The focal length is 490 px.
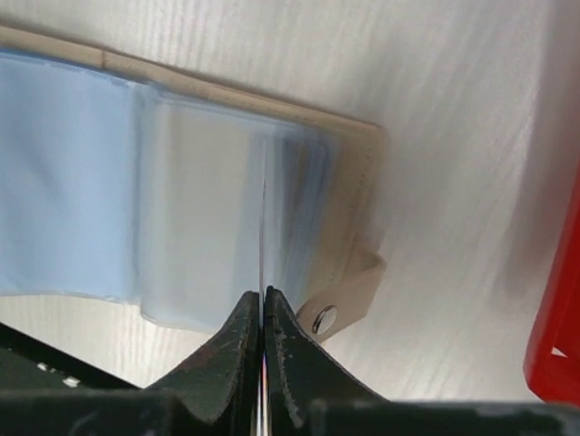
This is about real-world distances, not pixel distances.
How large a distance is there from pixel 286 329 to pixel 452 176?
0.254 feet

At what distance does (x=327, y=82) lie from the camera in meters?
0.152

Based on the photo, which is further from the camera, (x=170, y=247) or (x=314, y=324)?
(x=170, y=247)

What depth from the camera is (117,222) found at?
0.189 metres

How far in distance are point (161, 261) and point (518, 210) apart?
0.424 ft

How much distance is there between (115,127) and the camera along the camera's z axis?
0.174 m

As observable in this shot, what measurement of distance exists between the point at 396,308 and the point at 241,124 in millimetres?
86

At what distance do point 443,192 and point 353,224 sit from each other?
1.24 inches

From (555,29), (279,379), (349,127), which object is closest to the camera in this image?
(279,379)

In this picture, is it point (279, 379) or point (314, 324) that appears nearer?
point (279, 379)

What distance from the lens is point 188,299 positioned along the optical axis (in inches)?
7.73

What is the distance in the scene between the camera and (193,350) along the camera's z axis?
218 millimetres

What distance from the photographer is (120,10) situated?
163 millimetres

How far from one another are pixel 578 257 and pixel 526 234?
3.1cm

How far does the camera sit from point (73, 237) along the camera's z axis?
0.193 meters

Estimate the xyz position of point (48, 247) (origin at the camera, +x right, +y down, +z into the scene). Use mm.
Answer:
(-99, 12, 194)

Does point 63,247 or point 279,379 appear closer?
point 279,379

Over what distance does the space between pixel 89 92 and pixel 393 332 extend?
14.2 centimetres

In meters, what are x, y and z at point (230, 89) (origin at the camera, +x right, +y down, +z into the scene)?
(-0.020, -0.043, 0.162)

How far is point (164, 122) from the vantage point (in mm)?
168

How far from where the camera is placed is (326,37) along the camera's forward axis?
0.147 meters

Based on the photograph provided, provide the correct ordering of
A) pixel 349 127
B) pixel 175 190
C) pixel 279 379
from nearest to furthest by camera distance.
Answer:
1. pixel 279 379
2. pixel 349 127
3. pixel 175 190

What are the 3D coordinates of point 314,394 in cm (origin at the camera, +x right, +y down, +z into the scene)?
(0.4, 2.7, 7.4)
